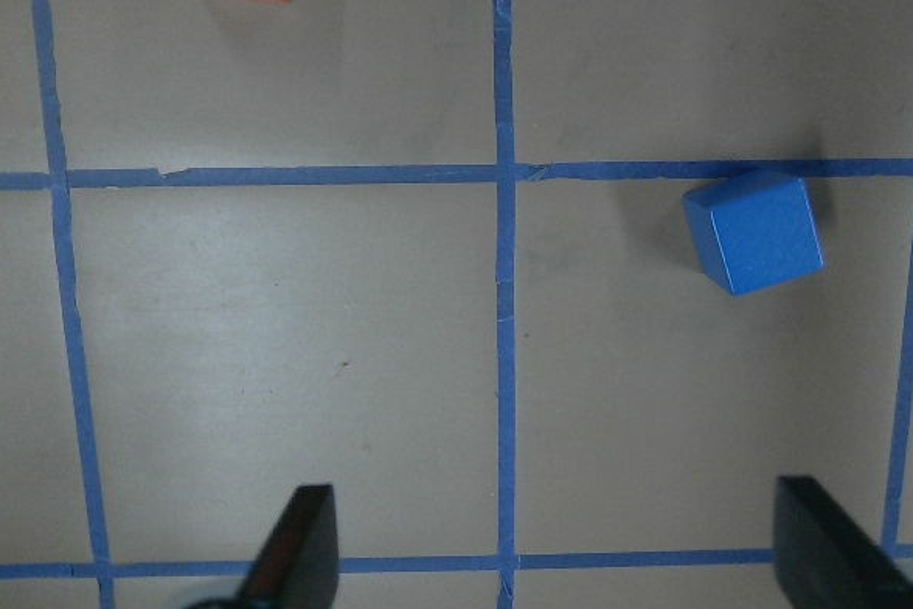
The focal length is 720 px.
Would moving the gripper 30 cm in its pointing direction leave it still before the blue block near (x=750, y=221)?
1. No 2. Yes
1
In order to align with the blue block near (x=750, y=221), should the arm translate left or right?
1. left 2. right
2
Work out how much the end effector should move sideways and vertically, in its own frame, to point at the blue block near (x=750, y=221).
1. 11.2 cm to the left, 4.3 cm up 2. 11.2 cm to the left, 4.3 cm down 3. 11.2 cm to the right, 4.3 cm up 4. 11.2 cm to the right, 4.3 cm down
3
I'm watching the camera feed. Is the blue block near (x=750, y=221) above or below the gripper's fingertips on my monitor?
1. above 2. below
1
